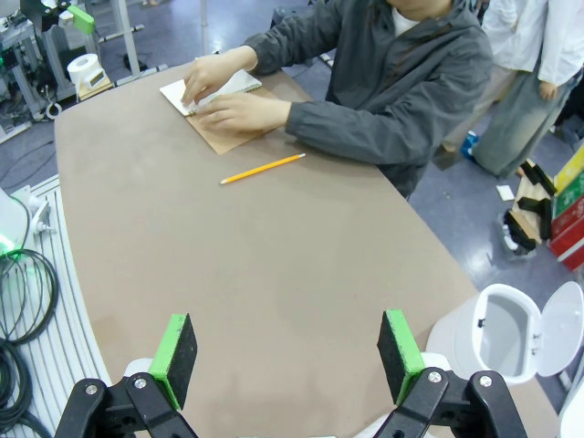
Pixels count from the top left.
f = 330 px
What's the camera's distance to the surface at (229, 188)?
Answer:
58.7 cm
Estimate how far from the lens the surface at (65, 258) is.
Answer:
62.3 cm
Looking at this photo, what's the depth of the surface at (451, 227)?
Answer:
170.2 cm
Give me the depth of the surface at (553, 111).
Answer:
136.1 cm
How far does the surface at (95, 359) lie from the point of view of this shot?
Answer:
51.7 cm
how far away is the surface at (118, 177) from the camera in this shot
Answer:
57.7 cm
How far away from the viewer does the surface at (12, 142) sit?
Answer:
173.1 cm
